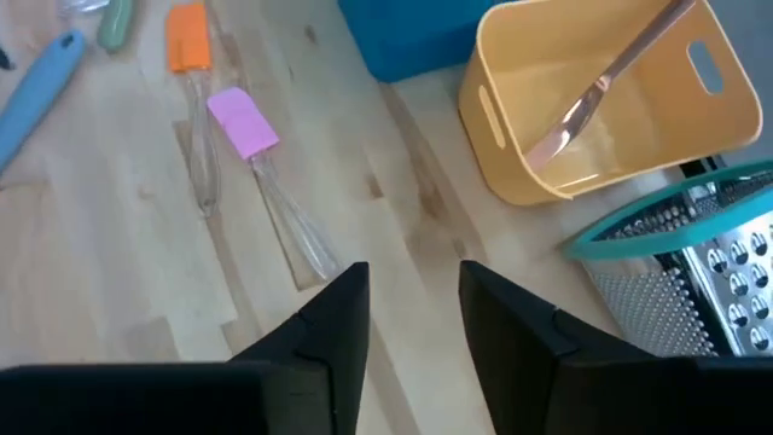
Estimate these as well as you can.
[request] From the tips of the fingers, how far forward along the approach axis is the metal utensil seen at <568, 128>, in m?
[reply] 0.224 metres.
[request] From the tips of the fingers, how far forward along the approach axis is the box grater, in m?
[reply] 0.105 metres.
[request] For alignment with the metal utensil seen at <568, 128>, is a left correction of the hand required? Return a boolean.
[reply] False
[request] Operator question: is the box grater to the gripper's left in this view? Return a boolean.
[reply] False
